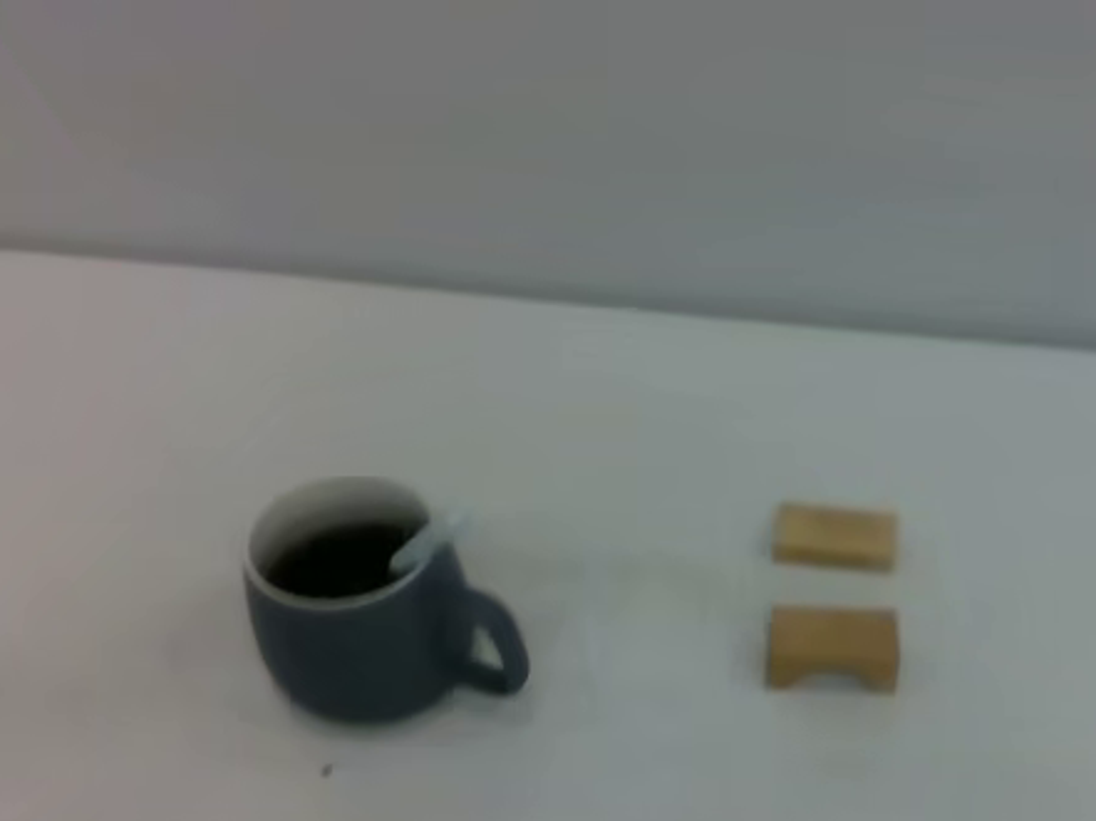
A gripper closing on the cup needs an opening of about 3.4 inches.
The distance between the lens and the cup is 24.8 inches.
